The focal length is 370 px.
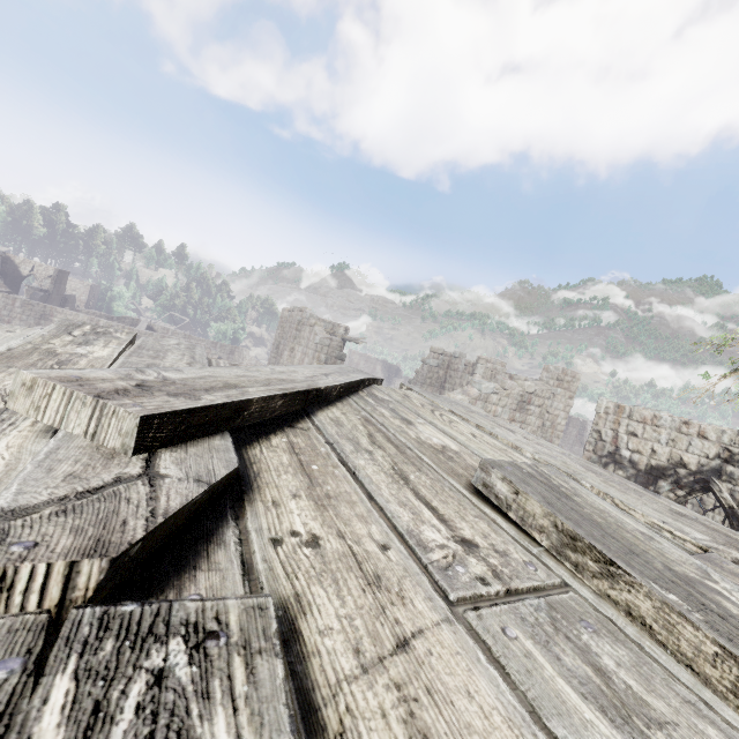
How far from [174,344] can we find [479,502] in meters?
3.09

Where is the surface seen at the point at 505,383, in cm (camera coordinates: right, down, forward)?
(609, 65, 1659)

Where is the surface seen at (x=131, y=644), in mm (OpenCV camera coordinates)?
(-401, 464, 622)

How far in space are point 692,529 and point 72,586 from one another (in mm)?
2955

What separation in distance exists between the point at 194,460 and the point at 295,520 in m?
0.42

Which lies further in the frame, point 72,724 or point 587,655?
point 587,655

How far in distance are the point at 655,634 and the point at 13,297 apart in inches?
1453

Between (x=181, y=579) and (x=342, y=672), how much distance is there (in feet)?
1.56

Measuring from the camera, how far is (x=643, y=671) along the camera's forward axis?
109 cm

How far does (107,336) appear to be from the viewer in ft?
10.2

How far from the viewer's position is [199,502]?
3.67ft

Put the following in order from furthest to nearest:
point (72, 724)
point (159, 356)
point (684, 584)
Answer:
point (159, 356)
point (684, 584)
point (72, 724)

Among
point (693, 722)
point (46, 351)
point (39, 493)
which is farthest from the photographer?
point (46, 351)

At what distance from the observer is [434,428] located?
3117 mm

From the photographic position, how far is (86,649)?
0.59m

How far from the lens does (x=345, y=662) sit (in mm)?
872

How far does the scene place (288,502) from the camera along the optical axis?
146 centimetres

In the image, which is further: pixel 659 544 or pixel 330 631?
pixel 659 544

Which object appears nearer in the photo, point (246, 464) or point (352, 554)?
point (352, 554)

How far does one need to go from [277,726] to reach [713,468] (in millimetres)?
11537

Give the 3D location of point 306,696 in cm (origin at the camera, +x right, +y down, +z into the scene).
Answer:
(-13, 69, 77)

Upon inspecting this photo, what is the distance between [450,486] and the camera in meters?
2.03

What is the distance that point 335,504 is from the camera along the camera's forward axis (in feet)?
5.07
